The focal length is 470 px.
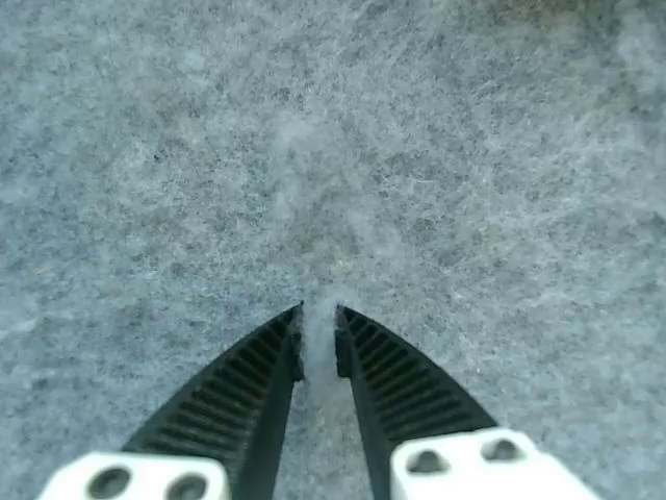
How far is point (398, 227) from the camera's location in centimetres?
13.6

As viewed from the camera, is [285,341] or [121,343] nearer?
[285,341]

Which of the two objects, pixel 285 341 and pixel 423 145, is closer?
pixel 285 341

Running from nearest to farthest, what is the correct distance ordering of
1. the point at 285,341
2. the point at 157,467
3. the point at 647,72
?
the point at 157,467 < the point at 285,341 < the point at 647,72

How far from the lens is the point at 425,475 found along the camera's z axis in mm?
71

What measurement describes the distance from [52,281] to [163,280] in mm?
35

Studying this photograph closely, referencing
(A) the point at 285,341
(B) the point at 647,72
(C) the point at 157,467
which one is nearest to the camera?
(C) the point at 157,467

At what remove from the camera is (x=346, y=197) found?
13.7 centimetres

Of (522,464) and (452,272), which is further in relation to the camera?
(452,272)

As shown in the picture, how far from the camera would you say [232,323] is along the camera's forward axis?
13.8 centimetres

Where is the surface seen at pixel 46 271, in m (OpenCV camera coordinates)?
(-0.088, 0.007, 0.145)

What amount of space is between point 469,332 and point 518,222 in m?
0.034

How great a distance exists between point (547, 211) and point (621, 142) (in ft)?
0.092

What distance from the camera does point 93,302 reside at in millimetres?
143

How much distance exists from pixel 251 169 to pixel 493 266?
7.6 cm

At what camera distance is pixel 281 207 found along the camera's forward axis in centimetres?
13.9

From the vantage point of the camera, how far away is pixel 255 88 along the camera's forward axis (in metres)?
0.142

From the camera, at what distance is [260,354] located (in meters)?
0.110

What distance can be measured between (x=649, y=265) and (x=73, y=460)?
0.573ft

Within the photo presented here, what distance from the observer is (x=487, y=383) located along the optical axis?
0.430 feet

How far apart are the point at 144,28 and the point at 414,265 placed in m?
0.110

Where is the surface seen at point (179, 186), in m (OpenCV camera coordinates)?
(-0.046, -0.019, 0.142)

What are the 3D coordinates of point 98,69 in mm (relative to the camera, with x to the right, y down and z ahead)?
(-73, -56, 147)
